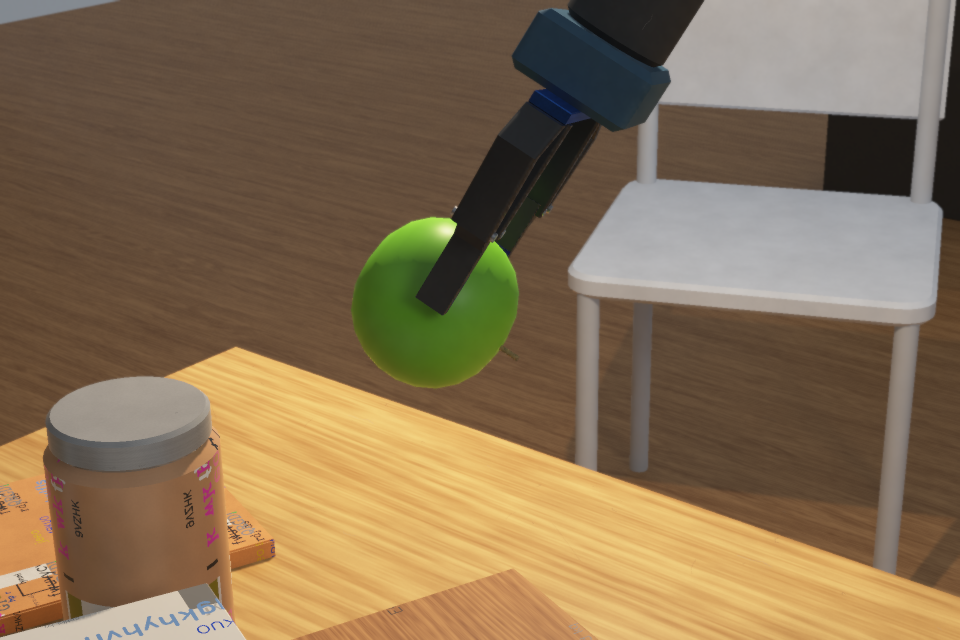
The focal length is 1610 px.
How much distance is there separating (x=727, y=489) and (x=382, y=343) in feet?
5.687

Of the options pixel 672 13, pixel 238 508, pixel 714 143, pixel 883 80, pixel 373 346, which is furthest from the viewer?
pixel 714 143

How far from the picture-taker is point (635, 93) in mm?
689

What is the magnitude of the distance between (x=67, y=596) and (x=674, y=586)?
12.42 inches

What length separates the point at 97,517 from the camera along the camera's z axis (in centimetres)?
70.5

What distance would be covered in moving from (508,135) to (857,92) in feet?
5.239

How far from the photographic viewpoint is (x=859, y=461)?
97.63 inches

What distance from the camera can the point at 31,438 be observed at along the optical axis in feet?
3.373

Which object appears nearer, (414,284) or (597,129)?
(414,284)

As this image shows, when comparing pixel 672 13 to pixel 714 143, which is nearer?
pixel 672 13

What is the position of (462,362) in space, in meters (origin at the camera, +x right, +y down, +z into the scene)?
(-0.008, 0.020, 0.738)

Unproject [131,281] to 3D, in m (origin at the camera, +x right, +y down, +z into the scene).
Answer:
(-0.706, -0.078, 3.253)

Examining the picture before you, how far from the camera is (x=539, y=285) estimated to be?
10.508 ft

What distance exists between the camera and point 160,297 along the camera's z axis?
3168mm

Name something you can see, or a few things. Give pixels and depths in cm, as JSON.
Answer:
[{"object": "jar", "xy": [135, 494], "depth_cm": 70.1}]

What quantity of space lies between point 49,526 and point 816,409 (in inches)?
75.90

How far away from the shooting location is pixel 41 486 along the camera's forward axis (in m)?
0.944

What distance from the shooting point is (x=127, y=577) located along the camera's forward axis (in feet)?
2.347
